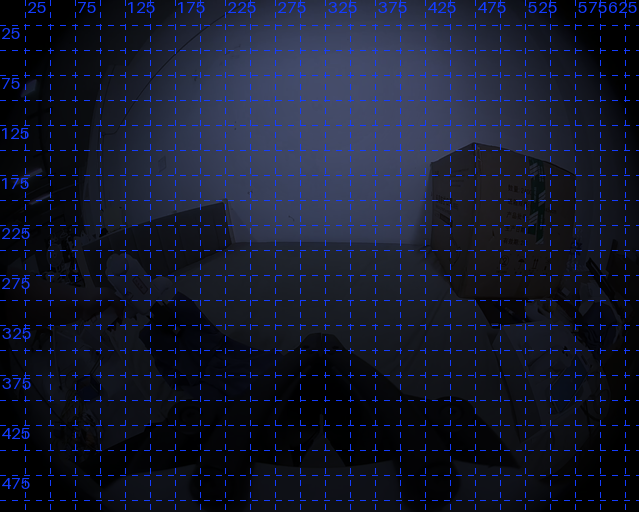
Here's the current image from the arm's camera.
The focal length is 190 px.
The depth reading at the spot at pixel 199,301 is 63.4 centimetres.
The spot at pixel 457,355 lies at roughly 31.5 centimetres from the camera.
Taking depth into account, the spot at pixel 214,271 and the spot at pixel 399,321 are 92.1 centimetres apart.
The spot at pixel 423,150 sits 87.6 centimetres from the camera.
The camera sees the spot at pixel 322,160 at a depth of 109.5 centimetres.
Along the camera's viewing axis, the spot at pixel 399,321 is 46.8 centimetres out.
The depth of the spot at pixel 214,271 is 92.9 centimetres.
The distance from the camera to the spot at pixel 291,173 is 118.8 centimetres.
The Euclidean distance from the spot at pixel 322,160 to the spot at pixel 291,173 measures 23.1 centimetres.
